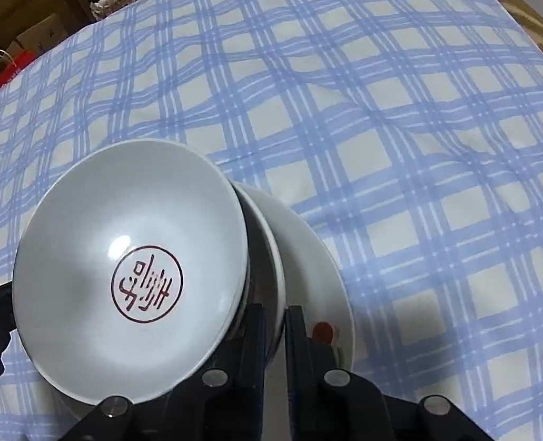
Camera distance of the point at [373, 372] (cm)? 16.9 centimetres
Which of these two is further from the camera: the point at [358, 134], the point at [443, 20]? The point at [443, 20]
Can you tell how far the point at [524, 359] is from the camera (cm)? 14.3 centimetres
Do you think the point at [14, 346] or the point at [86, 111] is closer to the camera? The point at [14, 346]
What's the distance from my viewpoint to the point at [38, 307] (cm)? 12.6 centimetres
